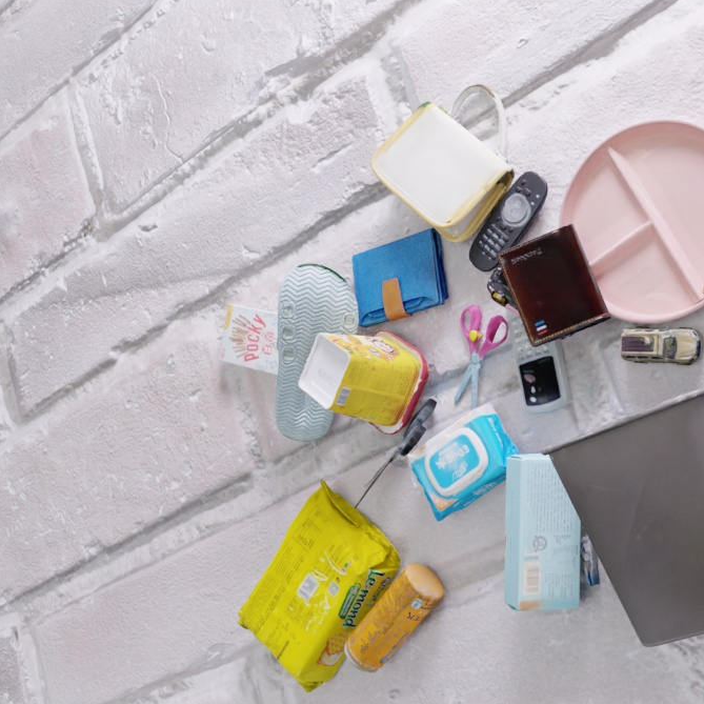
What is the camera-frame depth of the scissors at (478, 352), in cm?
118.6
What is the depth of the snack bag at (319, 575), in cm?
127.0
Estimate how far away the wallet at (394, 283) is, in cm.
124.9
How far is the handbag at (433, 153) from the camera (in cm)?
120.6
